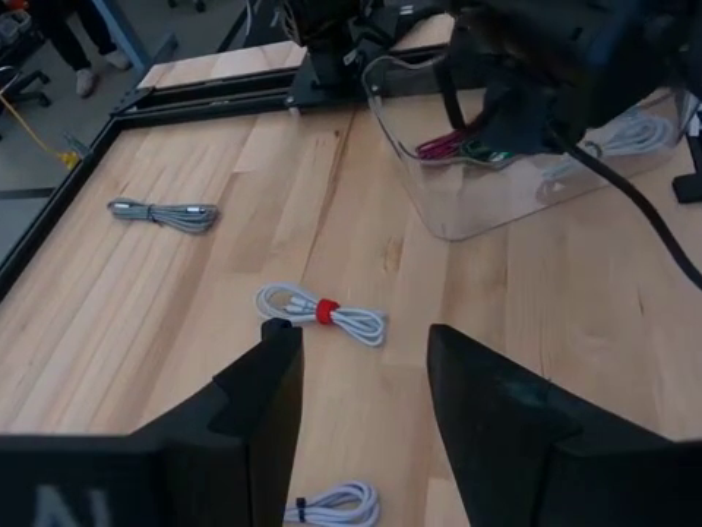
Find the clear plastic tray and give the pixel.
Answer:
(518, 192)

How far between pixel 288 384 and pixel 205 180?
0.55m

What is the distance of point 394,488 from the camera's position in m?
0.32

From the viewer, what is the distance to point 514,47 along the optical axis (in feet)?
0.86

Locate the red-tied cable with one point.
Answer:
(323,311)

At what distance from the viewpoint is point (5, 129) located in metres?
3.02

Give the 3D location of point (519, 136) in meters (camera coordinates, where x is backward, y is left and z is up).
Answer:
(-0.318, -0.111, 0.083)

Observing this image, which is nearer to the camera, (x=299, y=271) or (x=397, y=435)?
(x=397, y=435)

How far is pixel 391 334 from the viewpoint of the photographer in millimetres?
394

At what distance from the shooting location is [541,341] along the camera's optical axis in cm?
35.9

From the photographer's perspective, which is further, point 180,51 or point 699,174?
point 180,51

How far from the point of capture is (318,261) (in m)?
0.46

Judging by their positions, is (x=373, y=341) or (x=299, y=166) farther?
(x=299, y=166)

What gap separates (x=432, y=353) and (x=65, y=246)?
0.61 metres

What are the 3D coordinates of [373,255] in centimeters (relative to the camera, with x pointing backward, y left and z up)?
(-44.9, -2.1, 0.7)

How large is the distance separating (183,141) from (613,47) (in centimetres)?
57.4

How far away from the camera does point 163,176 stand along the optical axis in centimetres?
62.4

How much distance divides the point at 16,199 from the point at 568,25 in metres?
2.91

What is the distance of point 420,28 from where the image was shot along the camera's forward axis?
0.67 metres
